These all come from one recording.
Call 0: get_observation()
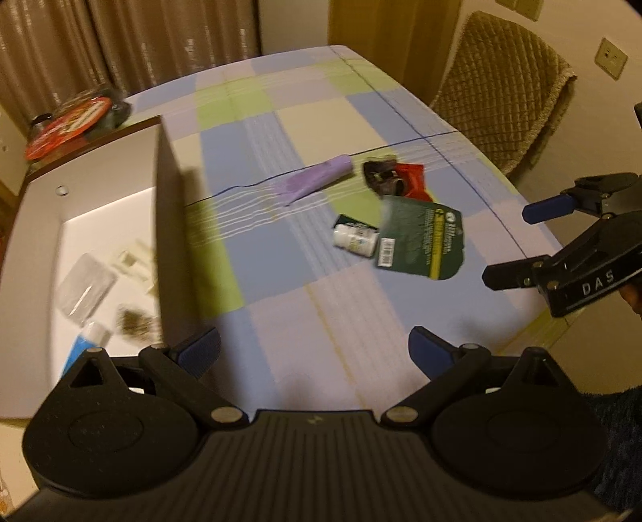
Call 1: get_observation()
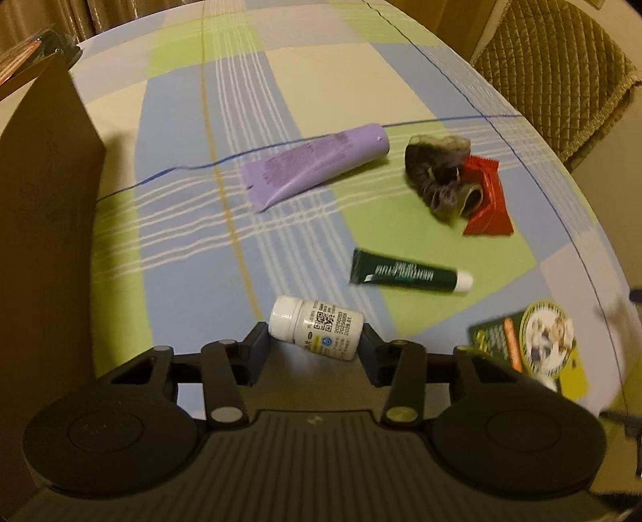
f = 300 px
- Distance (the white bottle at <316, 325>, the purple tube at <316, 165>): 11.5 cm.
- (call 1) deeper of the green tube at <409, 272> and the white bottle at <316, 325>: The green tube.
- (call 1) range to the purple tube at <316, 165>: 20.2 cm.
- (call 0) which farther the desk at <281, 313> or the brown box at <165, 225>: The desk.
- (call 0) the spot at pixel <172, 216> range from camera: 28.8 cm.
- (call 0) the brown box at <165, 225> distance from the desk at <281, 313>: 14.7 cm.
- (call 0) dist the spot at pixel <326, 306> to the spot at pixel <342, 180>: 18.5 cm.
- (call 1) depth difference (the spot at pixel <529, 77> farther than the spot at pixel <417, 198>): 31.0 cm.
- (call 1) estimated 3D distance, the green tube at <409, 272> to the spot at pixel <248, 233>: 10.5 cm.
